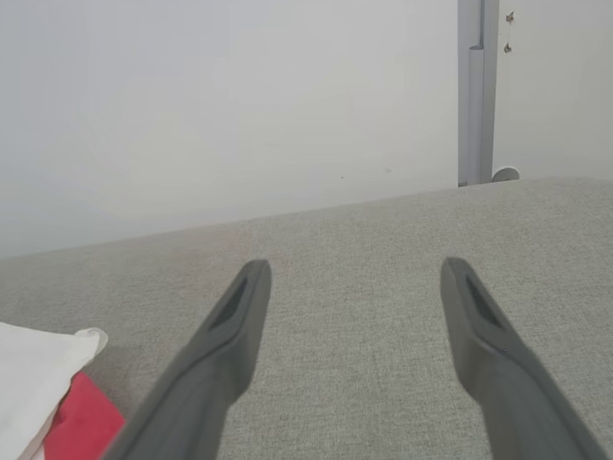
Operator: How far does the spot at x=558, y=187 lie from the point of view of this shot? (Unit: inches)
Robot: About 15.3 inches
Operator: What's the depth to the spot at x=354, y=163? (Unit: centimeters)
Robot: About 57.7 centimeters
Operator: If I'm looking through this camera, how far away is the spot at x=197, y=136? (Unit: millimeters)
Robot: About 556 millimeters
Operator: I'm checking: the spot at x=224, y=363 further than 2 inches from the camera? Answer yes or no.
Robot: Yes
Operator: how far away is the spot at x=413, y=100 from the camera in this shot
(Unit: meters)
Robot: About 0.529 meters
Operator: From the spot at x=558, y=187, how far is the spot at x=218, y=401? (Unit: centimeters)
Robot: About 41.1 centimeters
